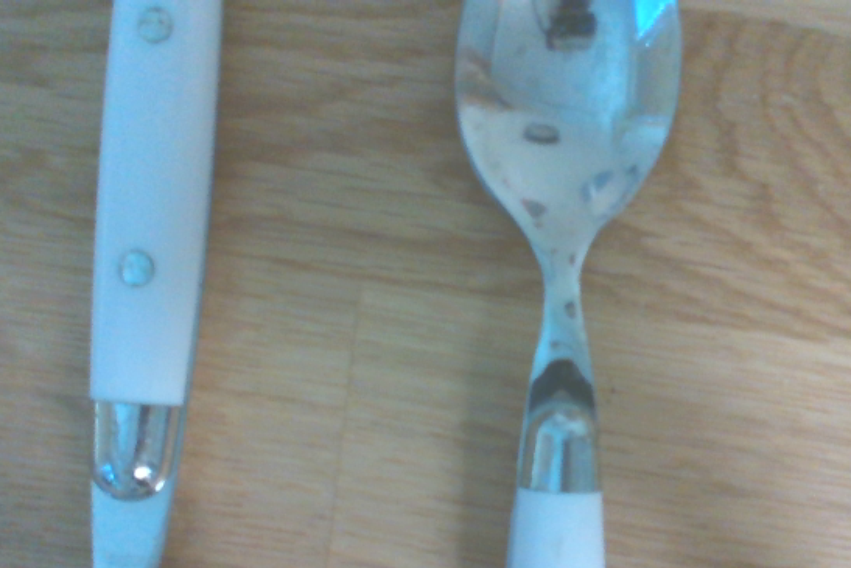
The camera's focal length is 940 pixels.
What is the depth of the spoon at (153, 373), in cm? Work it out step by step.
Physical span ~ 1.3 cm
Edges: (91, 369), (188, 376)
Span in pixels = sqrt((188 - 91)**2 + (376 - 369)**2) = 97 px
Depth = focal length * physical span / span in pixels = 940 * 1.3 / 97 = 12.6 cm
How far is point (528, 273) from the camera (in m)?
0.152
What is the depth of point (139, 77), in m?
0.134
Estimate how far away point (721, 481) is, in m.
0.153
